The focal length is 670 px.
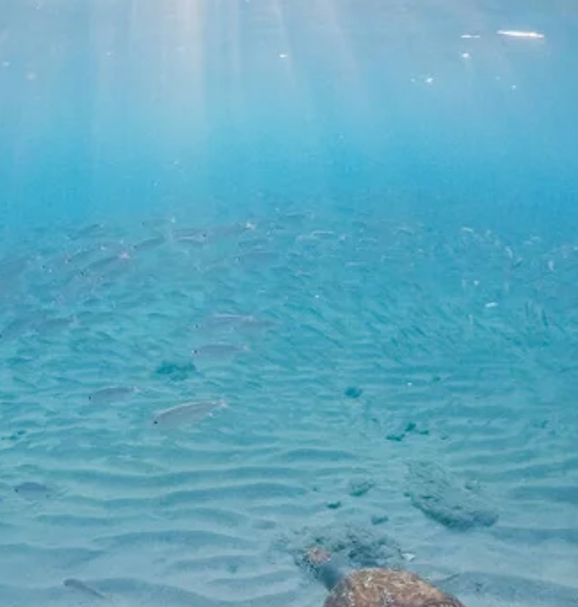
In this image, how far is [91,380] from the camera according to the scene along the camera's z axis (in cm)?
1129

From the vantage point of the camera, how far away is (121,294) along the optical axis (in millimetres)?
14529

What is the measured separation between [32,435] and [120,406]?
124 centimetres

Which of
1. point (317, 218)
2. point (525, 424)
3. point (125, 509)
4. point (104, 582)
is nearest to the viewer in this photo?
point (104, 582)

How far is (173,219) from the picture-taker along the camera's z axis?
79.6 feet

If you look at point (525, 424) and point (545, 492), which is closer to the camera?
point (545, 492)

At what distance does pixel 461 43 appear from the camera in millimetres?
40911

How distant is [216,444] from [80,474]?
1669 mm

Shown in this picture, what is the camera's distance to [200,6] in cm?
3418

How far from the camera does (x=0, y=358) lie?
1253 cm

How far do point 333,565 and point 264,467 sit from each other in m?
2.34

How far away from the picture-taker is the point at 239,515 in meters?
7.10

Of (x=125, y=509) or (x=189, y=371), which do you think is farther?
(x=189, y=371)

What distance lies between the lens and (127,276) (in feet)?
51.2

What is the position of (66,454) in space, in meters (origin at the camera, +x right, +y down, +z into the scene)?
(-2.84, 1.96, 8.76)

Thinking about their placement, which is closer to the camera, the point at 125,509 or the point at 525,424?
the point at 125,509

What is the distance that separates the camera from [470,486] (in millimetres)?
7604

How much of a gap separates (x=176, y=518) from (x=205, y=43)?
4416 cm

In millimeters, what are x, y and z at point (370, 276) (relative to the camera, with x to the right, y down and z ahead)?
(1994, -626, 16179)

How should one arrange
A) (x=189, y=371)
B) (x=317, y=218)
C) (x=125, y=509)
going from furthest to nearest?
(x=317, y=218) → (x=189, y=371) → (x=125, y=509)

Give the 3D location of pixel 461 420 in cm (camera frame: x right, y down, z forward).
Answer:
(251, 171, 949)

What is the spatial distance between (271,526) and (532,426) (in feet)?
14.6

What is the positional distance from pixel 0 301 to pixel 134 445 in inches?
259
